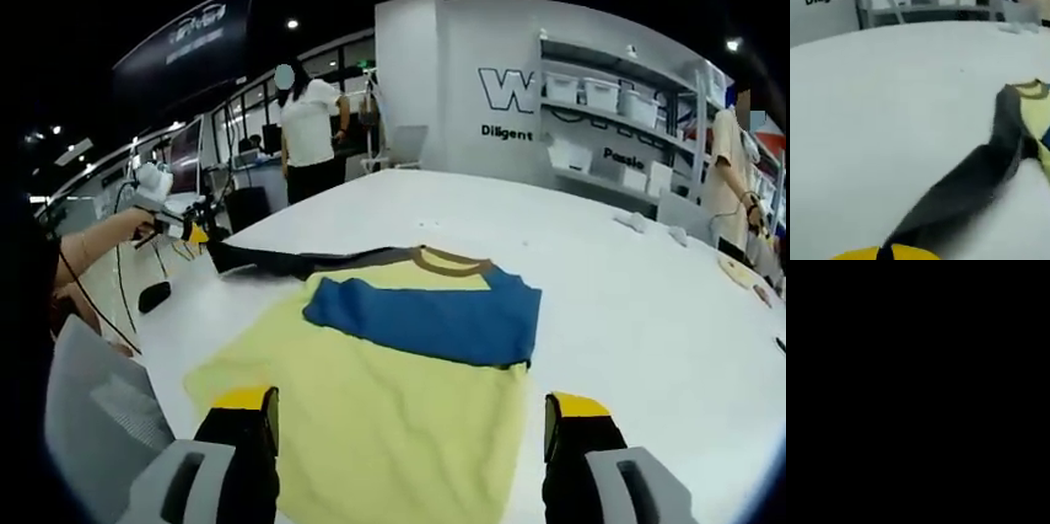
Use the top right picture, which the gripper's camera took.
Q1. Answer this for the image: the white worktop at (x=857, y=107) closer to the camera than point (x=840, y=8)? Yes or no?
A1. Yes.

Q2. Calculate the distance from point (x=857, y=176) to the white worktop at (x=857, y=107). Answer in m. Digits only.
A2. 0.159

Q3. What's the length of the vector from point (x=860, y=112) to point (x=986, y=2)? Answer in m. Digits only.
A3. 2.991

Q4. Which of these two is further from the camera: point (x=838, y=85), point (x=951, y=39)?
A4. point (x=951, y=39)

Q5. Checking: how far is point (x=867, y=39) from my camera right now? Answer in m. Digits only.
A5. 0.757

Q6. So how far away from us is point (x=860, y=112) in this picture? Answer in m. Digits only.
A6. 0.366

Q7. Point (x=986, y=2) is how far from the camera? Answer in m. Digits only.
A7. 2.548

